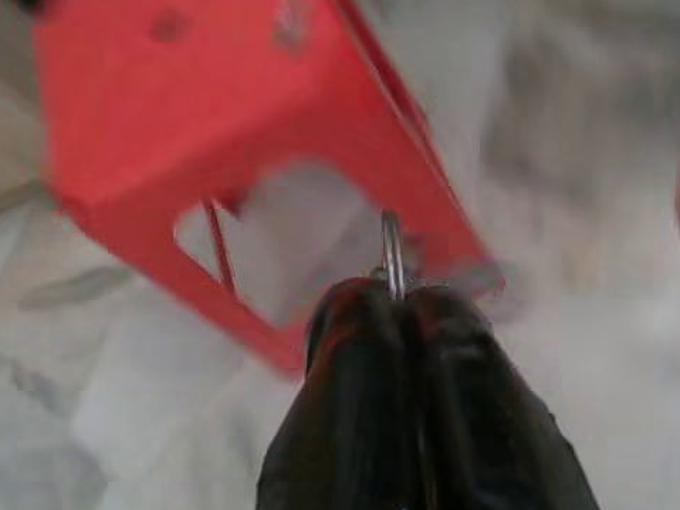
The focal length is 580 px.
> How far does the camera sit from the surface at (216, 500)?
Its depth is about 79.1 centimeters.
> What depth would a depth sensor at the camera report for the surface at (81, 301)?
About 100.8 centimeters from the camera.
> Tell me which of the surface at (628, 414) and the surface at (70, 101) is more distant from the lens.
The surface at (628, 414) is farther.
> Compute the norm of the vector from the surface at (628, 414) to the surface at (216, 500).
Estimated: 55.0 centimeters.
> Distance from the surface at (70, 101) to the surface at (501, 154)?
57.2 centimeters or so.
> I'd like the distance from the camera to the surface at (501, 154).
Roughly 82.9 centimeters.
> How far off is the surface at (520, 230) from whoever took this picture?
Depth: 78.3 centimeters.
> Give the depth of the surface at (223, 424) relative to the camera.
That's 82.7 centimeters.
